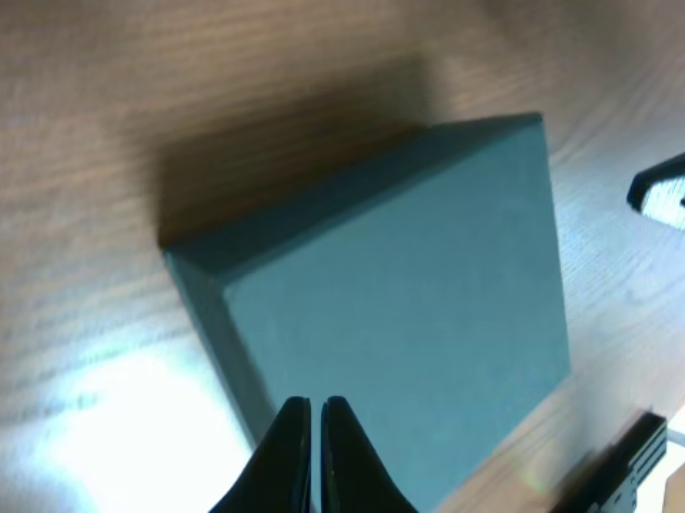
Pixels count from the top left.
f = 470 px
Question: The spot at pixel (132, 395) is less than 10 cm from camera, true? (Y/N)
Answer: N.

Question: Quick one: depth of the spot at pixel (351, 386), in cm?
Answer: Around 21.1 cm.

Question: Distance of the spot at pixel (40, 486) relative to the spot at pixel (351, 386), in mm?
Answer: Around 160 mm.

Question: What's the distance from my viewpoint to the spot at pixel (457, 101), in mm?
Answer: Around 342 mm.

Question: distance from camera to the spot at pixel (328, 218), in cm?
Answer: Around 19.6 cm.

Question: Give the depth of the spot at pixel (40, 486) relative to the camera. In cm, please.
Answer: Around 21.4 cm.

